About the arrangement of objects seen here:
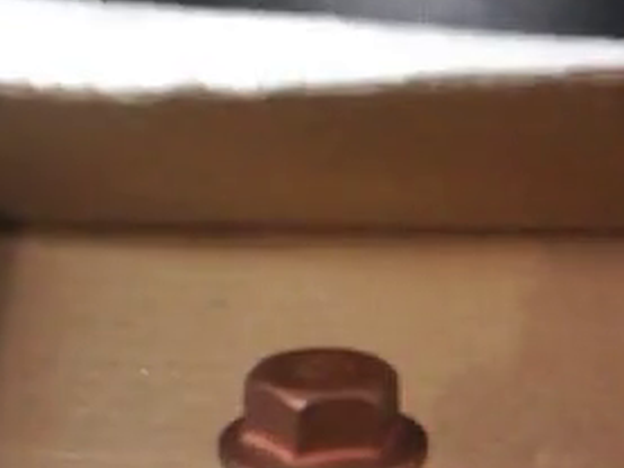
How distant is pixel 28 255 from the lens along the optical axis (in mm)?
245

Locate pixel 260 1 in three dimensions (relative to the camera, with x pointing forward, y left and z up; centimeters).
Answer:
(26.8, 1.2, 5.6)

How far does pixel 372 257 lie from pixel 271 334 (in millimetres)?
26

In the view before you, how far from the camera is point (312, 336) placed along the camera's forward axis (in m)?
0.22

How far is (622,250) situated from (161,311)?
0.311ft

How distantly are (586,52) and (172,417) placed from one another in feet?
0.39

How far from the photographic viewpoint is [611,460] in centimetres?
19.8

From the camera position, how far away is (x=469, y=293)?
21.8 centimetres

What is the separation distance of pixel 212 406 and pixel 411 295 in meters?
0.05

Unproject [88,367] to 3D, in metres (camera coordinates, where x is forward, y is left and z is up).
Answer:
(0.229, 0.047, -0.028)

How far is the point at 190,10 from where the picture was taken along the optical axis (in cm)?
27.2

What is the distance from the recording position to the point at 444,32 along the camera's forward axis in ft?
0.83

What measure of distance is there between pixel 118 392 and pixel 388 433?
0.13m

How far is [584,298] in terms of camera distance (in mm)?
213

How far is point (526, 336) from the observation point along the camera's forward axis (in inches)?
8.34

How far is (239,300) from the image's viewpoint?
0.751 feet

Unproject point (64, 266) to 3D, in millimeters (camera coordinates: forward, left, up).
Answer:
(242, 54, -7)

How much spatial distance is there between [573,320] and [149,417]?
0.282 ft
